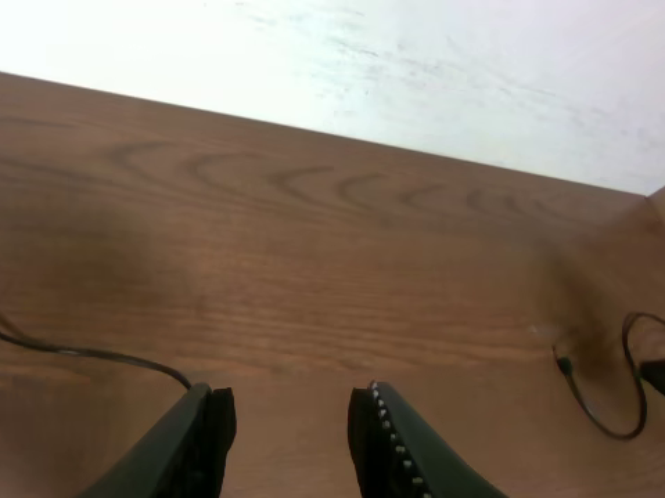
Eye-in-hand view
**Question:** Which one's nearer, the point at (172, 295) or the point at (559, 317)? Use a full sentence.
**Answer:** Of the point at (172, 295) and the point at (559, 317), the camera is closer to the point at (172, 295).

**Question:** What's the camera depth reading for the point at (144, 169)? Round it. Use a full sentence.
**Answer:** The point at (144, 169) lies at roughly 50 centimeters from the camera.

**Question:** What distance is there between the point at (179, 257) and the point at (500, 50)? Round it. Use a full sentence.
**Answer:** As the crow flies, the point at (179, 257) to the point at (500, 50) is 49 centimeters.

**Question:** Which is closer to the camera if you compare the point at (61, 50) and the point at (500, 50)? Use a full sentence.
**Answer:** In this photo, of the point at (61, 50) and the point at (500, 50), the one closer to the camera is the point at (61, 50).

**Question:** Work out how far the point at (327, 432) is from the camera's viewpoint. Round it. Use a full sentence.
**Answer:** Measured from the camera, the point at (327, 432) is 44 centimeters away.

